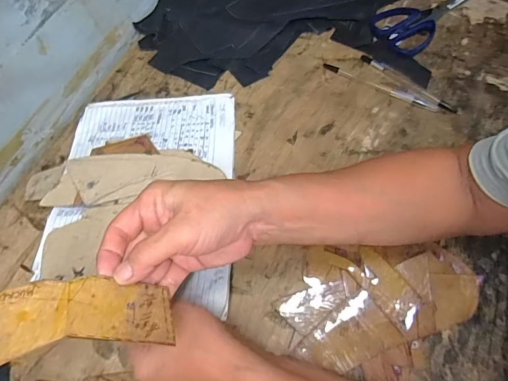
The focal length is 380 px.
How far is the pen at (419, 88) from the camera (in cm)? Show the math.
Edge pixels: (361, 55), (456, 112)
Physical size across the view ≈ 14.3 cm
Size in pixels = √((456 - 361)² + (112 - 55)²) = 111 px
Distance = focal length × physical size / size in pixels = 380 × 14.3 / 111 = 49.0 cm
